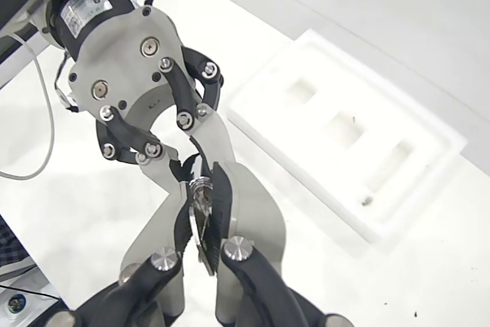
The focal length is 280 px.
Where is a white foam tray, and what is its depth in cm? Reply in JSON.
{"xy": [288, 132], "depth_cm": 42.9}
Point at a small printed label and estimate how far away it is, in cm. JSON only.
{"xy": [87, 6], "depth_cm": 16.0}
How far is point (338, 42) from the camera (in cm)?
116.2
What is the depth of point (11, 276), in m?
0.73
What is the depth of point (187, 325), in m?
0.41
